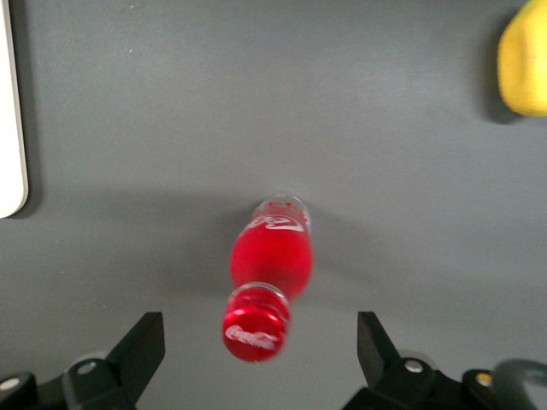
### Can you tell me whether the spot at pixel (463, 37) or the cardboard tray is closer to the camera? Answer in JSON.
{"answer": null}

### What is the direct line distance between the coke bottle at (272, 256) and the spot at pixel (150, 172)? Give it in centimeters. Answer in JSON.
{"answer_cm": 18.8}

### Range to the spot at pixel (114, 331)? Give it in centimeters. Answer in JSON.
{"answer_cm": 34.5}

